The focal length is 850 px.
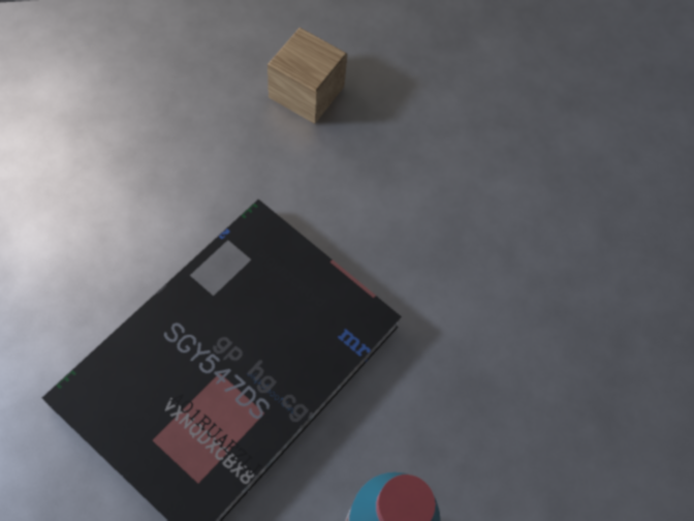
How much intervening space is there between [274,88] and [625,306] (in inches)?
13.64

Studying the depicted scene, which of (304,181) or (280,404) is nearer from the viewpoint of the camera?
(280,404)

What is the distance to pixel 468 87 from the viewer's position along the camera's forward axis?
30.20 inches

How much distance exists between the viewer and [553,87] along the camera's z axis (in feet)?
2.538

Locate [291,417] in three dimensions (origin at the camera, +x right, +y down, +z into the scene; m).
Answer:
(-0.039, 0.112, 0.605)

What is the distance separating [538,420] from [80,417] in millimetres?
335

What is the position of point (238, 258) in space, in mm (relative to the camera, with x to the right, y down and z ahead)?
(-84, -1, 655)

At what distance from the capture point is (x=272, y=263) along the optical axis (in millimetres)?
655

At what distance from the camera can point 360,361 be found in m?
0.626

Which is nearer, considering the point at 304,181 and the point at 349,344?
the point at 349,344

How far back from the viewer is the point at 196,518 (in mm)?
572

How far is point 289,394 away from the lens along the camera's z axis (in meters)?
0.612

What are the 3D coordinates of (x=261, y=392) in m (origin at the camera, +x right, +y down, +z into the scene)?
(-0.061, 0.095, 0.611)

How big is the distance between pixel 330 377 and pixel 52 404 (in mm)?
196

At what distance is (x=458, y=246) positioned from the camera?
2.288 feet

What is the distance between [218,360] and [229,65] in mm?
284

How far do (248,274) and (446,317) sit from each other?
0.524 ft

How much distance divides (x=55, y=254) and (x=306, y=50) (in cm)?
26.3

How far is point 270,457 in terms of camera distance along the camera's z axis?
1.942 feet

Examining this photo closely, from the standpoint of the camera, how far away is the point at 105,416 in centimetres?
59.7
